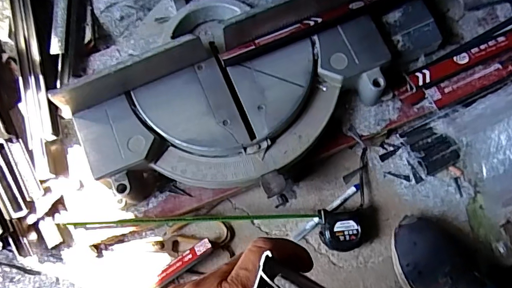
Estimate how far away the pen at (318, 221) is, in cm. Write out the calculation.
Opposite edges: (293, 240), (360, 184)
Physical span across the view: about 14.2 cm
Span in the image = sqrt((360 - 293)^2 + (240 - 184)^2) = 87 px
Focal length: about 400 px
Depth = focal length * physical span / span in the image = 400 * 14.2 / 87 = 65.3 cm
